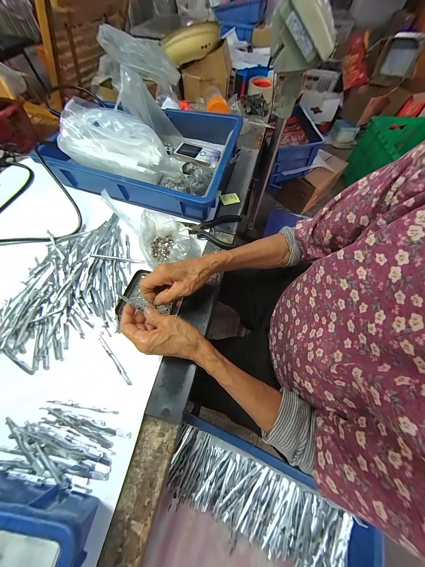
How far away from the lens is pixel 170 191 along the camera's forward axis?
364mm

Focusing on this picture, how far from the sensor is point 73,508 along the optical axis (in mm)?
208

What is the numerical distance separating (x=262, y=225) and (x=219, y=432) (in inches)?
58.57

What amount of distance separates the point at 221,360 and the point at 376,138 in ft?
5.931

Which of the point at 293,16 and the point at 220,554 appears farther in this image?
the point at 293,16

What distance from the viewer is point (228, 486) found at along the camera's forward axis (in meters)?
0.337

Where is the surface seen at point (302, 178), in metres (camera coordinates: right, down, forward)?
(0.606, -0.703, 1.207)

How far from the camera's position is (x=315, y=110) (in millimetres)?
1795

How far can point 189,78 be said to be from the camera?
0.665m

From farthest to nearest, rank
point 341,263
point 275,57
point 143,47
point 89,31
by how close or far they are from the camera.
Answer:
point 89,31 > point 143,47 > point 275,57 > point 341,263

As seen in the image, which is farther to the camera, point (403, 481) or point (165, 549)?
point (165, 549)

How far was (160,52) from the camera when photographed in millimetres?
617

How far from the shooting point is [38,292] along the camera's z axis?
32.6 centimetres

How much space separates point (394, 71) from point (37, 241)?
2850mm

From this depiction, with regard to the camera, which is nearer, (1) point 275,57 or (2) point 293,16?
(2) point 293,16

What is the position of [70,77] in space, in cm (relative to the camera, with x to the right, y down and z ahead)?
(-77.1, -111.5, 97.6)

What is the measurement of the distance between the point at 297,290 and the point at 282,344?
9.9cm

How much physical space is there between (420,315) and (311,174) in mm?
1377

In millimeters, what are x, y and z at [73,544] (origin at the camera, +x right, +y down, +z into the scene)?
(-124, 234, 161)

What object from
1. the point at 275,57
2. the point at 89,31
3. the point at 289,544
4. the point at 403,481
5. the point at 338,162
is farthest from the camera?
the point at 338,162

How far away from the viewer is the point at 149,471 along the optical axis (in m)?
0.233

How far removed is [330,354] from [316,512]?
335 millimetres

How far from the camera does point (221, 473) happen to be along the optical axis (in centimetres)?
34.0
